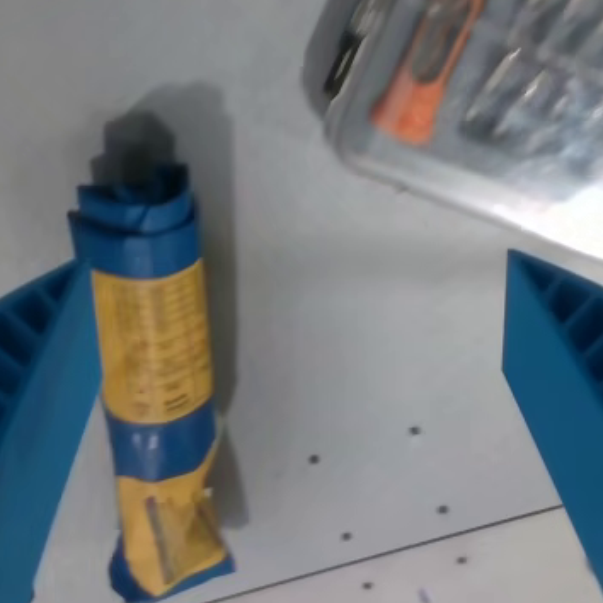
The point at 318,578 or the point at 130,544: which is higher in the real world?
the point at 130,544

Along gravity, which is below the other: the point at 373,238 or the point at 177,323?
the point at 373,238

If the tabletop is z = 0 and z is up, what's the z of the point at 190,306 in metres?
0.030 meters

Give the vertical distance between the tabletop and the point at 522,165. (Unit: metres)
0.017 meters

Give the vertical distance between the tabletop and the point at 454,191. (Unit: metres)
0.017 meters

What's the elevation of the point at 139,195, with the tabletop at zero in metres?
0.027 meters

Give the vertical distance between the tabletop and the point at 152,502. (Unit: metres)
0.034 meters

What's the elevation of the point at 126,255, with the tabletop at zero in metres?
0.033 meters

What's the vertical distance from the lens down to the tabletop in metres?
0.286 meters

